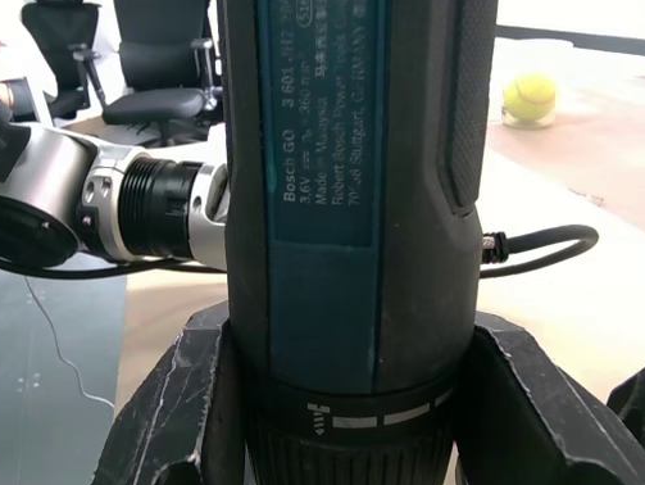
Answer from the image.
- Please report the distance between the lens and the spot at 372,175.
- 6 centimeters
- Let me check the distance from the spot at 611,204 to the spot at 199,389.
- 45 centimeters
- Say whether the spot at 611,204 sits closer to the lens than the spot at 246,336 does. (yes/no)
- no
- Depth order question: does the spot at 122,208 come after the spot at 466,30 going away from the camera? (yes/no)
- yes
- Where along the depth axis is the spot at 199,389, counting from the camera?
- 6 centimeters
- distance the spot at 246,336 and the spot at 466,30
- 5 centimeters
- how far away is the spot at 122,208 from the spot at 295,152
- 22 centimeters
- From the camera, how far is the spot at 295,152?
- 6 centimeters
